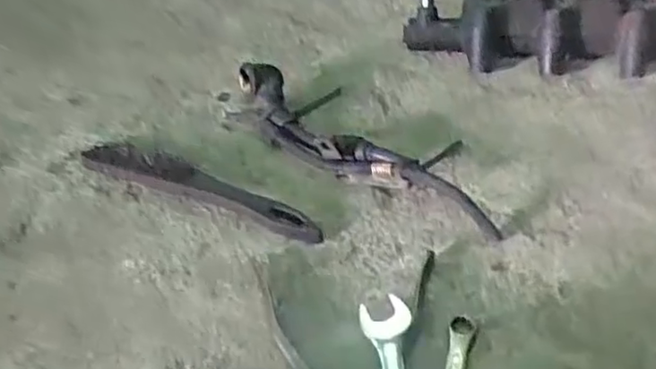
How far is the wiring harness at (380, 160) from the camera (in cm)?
61.8
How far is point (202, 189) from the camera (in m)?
0.579
